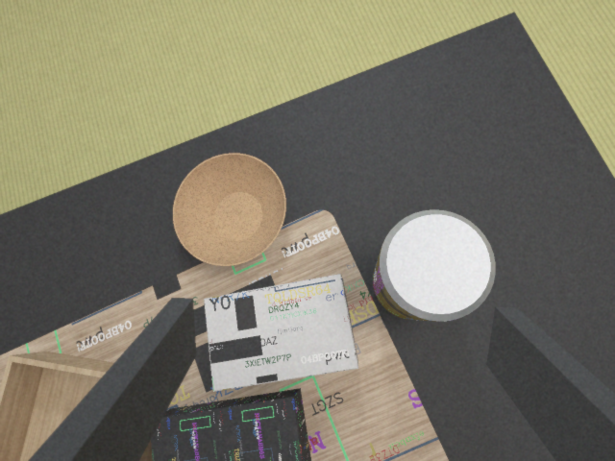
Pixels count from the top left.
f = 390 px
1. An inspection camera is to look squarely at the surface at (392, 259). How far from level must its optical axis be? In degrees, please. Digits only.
90
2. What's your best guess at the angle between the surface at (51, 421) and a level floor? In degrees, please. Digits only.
0
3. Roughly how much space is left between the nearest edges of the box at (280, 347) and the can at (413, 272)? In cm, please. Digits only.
2.5
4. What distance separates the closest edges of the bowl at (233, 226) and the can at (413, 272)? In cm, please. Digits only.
8.6
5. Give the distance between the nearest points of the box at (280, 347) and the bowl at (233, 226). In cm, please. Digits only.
2.5
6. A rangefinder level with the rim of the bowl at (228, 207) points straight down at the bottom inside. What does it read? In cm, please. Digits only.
2.9
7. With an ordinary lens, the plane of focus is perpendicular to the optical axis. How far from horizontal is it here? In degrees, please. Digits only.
15
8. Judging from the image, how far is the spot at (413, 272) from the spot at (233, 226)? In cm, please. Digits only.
19.9
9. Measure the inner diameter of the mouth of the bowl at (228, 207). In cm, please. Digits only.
10.2
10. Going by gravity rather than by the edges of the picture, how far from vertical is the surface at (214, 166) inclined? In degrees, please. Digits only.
37
